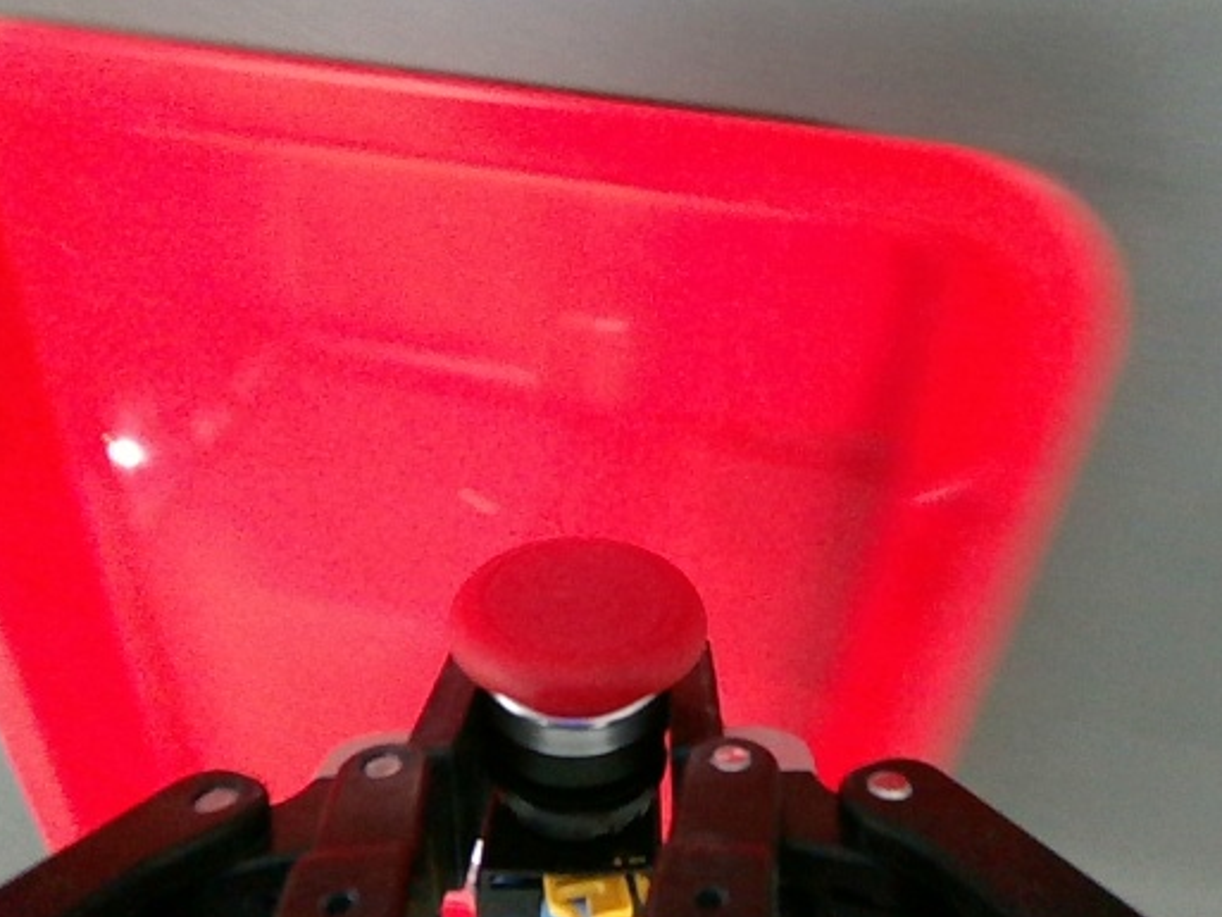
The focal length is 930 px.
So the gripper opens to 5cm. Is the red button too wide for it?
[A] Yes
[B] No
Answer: [B]
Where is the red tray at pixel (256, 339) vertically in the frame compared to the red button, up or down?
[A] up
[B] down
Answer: [A]
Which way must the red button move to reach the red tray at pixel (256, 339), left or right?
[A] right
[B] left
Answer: [B]
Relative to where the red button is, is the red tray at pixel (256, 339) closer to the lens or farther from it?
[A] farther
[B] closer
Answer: [A]
